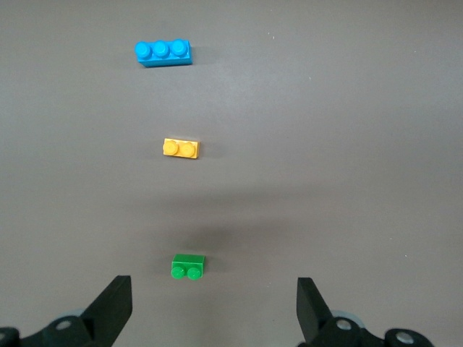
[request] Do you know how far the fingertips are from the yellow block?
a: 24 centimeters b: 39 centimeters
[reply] b
